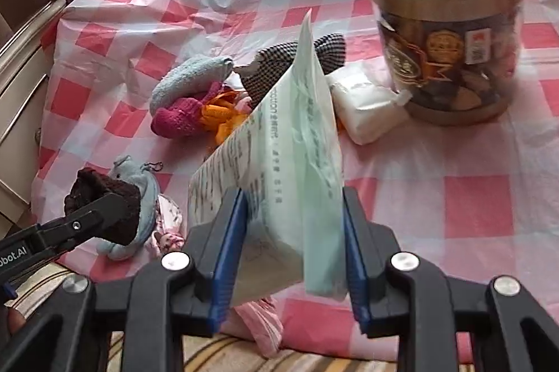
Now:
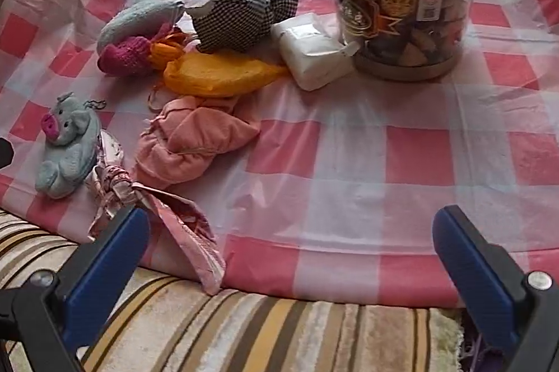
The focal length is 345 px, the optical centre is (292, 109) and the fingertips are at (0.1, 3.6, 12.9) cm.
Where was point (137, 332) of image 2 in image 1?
out of view
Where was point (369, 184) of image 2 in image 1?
[428, 241]
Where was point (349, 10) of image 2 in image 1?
[396, 58]
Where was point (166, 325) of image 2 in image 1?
out of view
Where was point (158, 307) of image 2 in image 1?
[214, 371]
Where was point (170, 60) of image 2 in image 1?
[222, 122]
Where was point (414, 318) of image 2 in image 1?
out of view
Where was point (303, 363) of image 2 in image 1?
out of view
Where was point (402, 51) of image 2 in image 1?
[455, 96]
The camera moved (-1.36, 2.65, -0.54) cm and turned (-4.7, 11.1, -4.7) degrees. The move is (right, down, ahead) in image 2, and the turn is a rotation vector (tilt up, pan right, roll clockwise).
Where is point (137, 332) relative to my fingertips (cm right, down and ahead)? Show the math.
In image 1: out of view, so can't triangulate
Depth: about 15.2 cm
Right of the camera: about -8.9 cm
Down from the camera: about 12.8 cm
From the fingertips = (right, down, depth) - fingertips = (-8.9, 12.8, 15.2) - (0.1, 3.6, 12.9) = (-9.0, 9.2, 2.3) cm
Is that point where the fingertips would close? no
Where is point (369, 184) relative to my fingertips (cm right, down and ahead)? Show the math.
In image 1: (428, 241)
Lens distortion: too large to triangulate
Depth: about 25.5 cm
Right of the camera: about 5.9 cm
Down from the camera: about 5.8 cm
From the fingertips = (right, down, depth) - fingertips = (5.9, 5.8, 25.5) - (0.1, 3.6, 12.9) = (5.8, 2.2, 12.6) cm
Is that point where the fingertips would close? no
